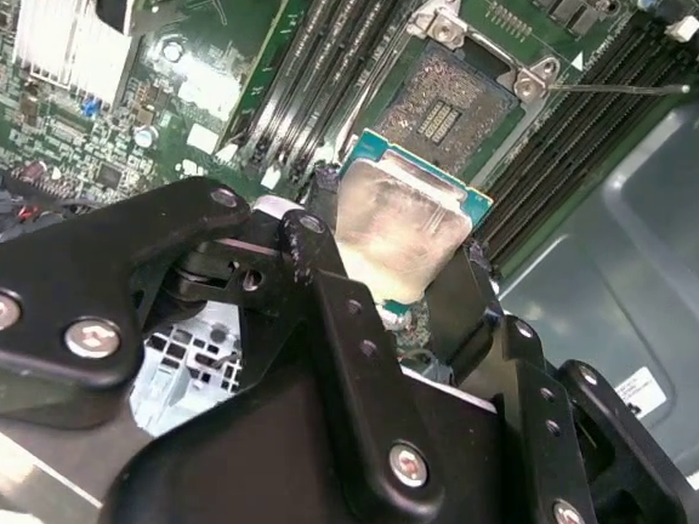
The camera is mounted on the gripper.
lens-to-surface at x=640, y=113 distance (inches): 8.8
depth to the cpu near x=402, y=228 (inches): 5.7
the surface at x=181, y=290 depth (from camera) (inches): 3.8
farther target (the surface at x=253, y=227, the surface at x=486, y=181): surface at x=486, y=181
the surface at x=578, y=309 camera distance (inches): 8.8
the surface at x=444, y=331 z distance from camera (inches): 5.4
the surface at x=191, y=231 camera distance (inches): 3.6
